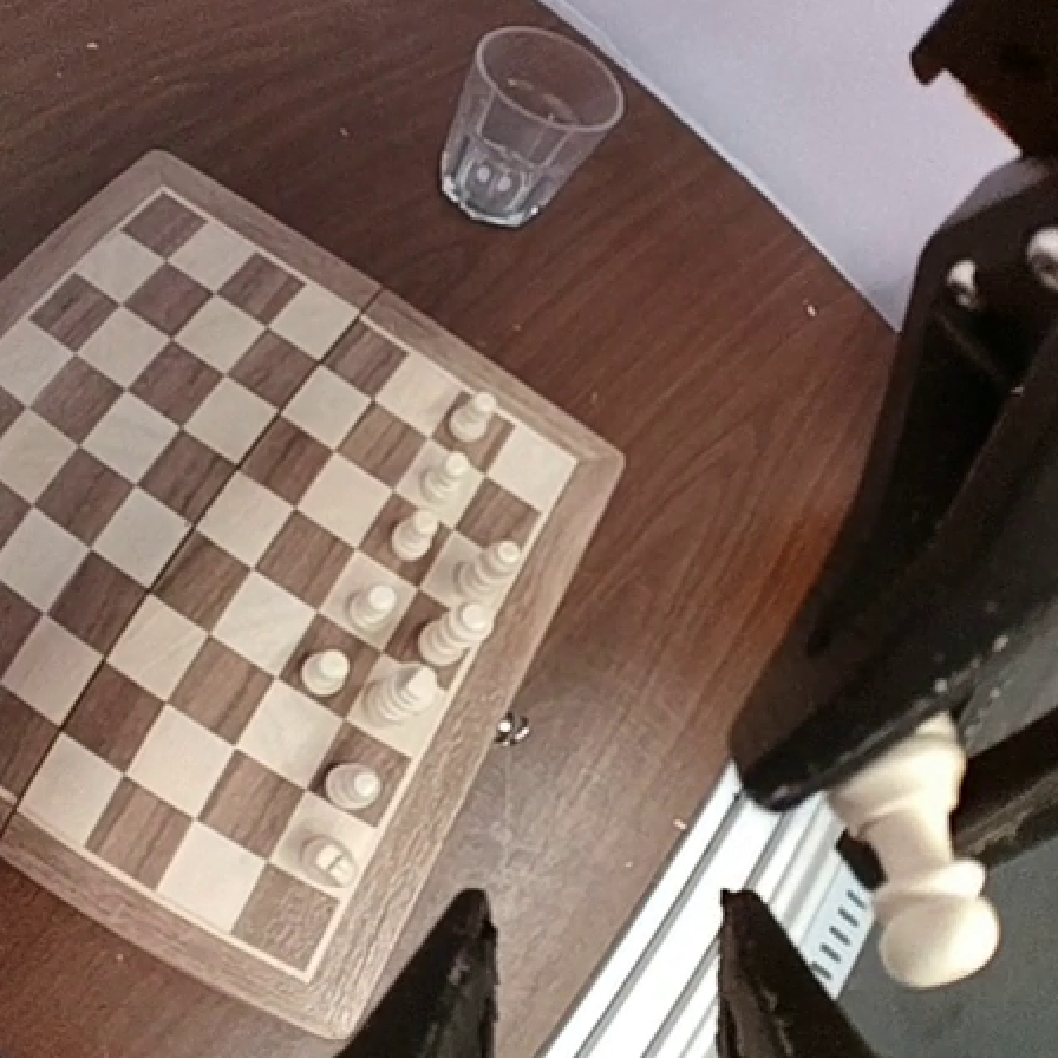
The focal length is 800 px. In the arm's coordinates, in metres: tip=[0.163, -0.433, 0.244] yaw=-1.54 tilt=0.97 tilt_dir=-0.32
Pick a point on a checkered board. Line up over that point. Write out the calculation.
Checkered board: pixel (90, 567)
Going straight down, the gripper lands at: (352, 886)
Gap right in the image ≈ -0.114 m
Gap up in the image ≈ 0.100 m
Image right, in the arm's axes = (cos(yaw), sin(yaw)) = (cos(-1.54), sin(-1.54)) = (0.031, -1.000)
Image up, in the arm's axes = (-sin(yaw), cos(yaw)) = (1.000, 0.031)
Move = gap right × image right + gap up × image up = -0.114 × (0.031, -1.000) + 0.100 × (1.000, 0.031) = (0.096, 0.117) m
Goal = tip + move = (0.163, -0.433) + (0.096, 0.117) = (0.259, -0.316) m
Distance to move = √(0.096² + 0.117²) = 0.151 m
Already lined up (within 0.02 m)? 0.151 ≥ 0.02, so no
